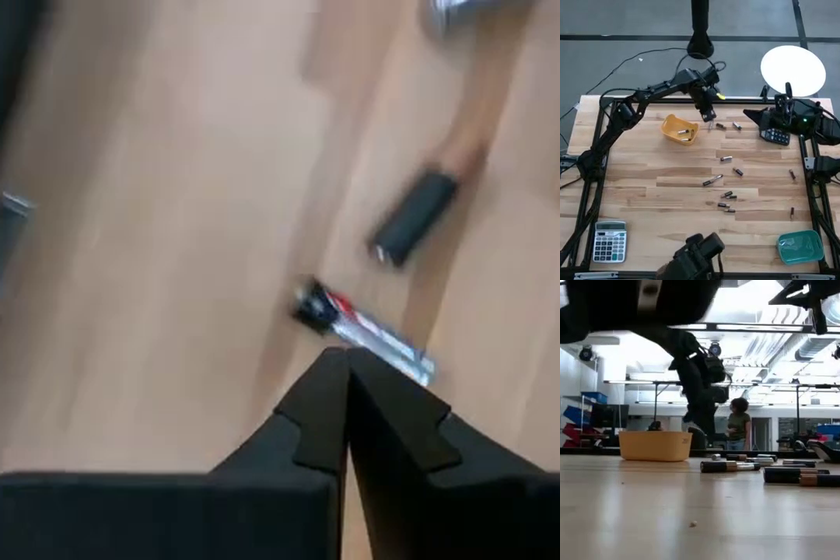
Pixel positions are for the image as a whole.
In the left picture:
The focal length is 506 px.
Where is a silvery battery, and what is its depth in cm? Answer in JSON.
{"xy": [367, 325], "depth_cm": 15.5}
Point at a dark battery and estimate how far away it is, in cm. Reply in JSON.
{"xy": [416, 218], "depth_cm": 14.9}
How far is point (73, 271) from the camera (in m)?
0.137
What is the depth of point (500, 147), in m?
0.166
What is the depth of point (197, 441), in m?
0.148
